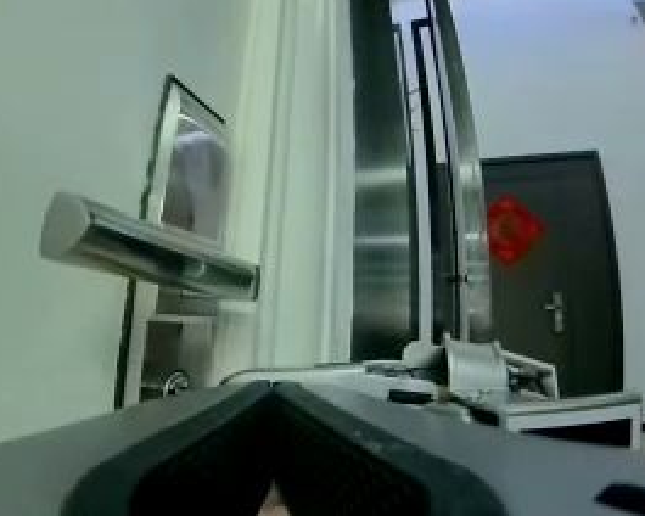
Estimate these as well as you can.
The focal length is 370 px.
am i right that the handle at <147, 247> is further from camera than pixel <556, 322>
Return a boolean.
False
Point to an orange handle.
No orange handle in this image.
